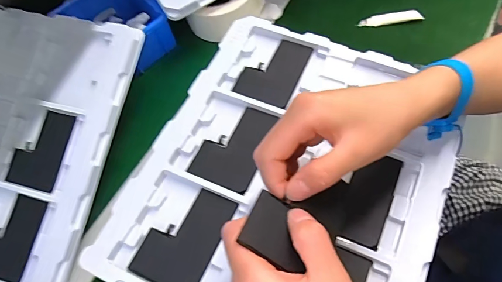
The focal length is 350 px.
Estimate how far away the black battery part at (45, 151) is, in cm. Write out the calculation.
Endpoints: (53, 110), (27, 188)
Actual size ≈ 9.5 cm
Size in pixels = √((53 − 27)² + (188 − 110)²) = 82 px
Depth = focal length × actual size / size in pixels = 350 × 9.5 / 82 = 40.5 cm
